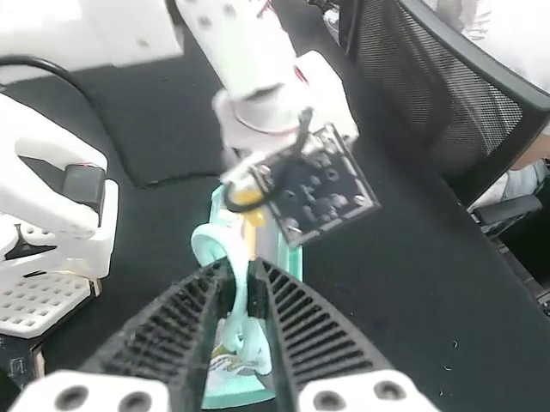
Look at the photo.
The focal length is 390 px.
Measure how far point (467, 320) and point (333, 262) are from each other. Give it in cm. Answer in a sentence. In the real scene, point (467, 320) and point (333, 262) are separated by 16.7 centimetres, point to point.
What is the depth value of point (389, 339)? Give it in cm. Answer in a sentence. The depth of point (389, 339) is 39.9 centimetres.
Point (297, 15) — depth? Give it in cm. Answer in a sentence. The image puts point (297, 15) at a depth of 71.2 centimetres.
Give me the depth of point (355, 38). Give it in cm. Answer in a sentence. Seen from the camera, point (355, 38) lies at a depth of 72.2 centimetres.
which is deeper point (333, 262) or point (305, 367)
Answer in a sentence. Checking point (333, 262) against point (305, 367), the farther from the camera turns out to be point (333, 262).
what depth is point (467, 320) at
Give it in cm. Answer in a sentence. Point (467, 320) is at a depth of 44.1 centimetres.
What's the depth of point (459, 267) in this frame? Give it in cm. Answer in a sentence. Point (459, 267) is at a depth of 48.2 centimetres.
